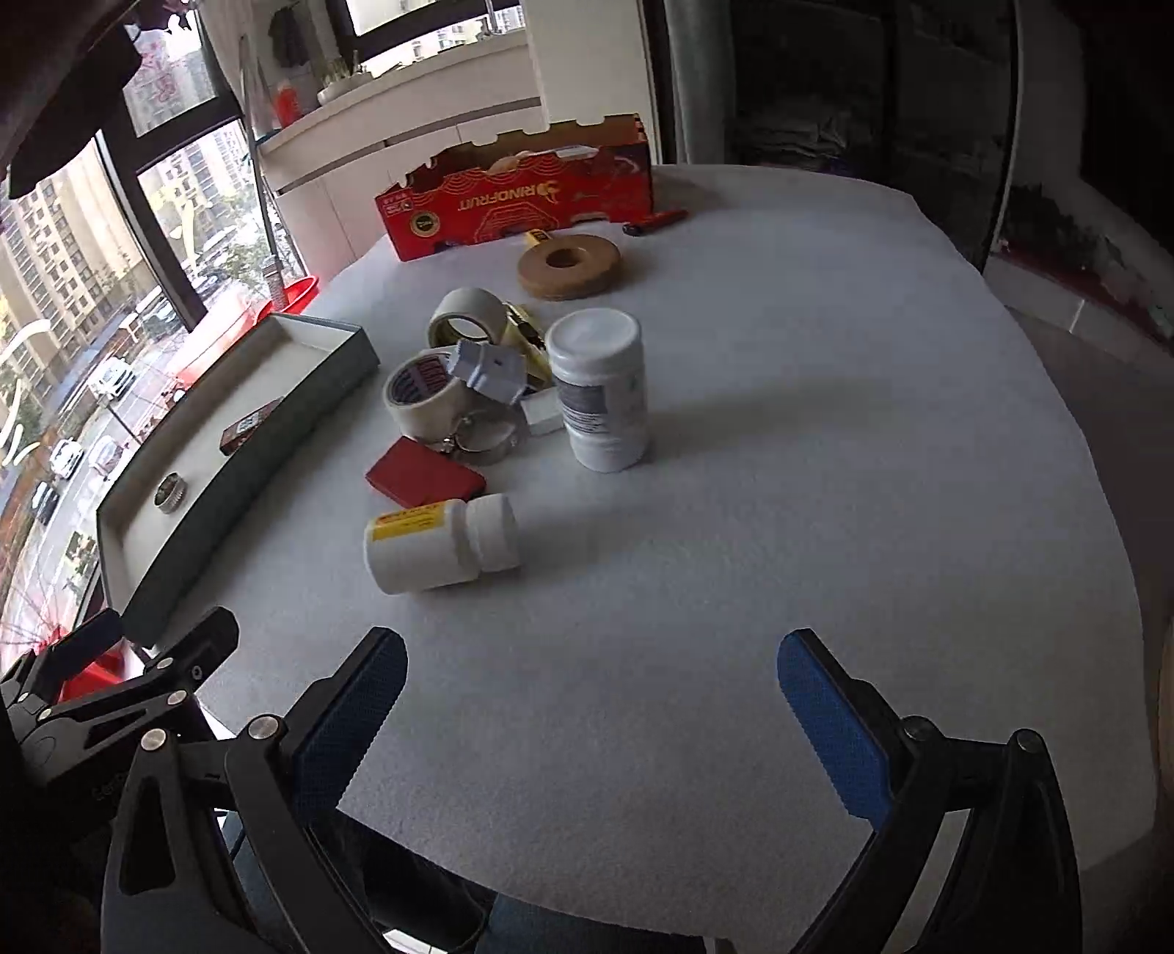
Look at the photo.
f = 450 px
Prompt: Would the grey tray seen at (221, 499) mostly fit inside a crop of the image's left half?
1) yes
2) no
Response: 1)

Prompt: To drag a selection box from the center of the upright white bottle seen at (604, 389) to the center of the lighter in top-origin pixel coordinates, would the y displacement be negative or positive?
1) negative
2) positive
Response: 1)

